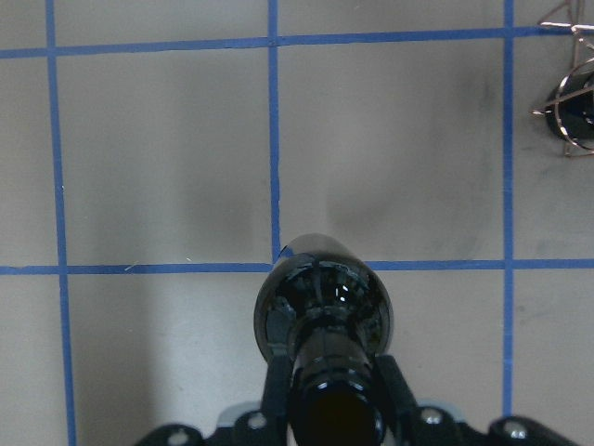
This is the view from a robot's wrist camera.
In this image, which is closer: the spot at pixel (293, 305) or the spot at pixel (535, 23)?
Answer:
The spot at pixel (293, 305)
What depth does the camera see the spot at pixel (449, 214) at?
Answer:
0.45 metres
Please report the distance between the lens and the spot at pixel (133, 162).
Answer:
0.47 metres
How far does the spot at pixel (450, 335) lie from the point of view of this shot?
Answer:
0.46 metres
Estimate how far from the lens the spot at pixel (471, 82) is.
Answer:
0.44 metres
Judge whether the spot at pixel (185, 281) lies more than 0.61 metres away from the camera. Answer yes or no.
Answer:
No
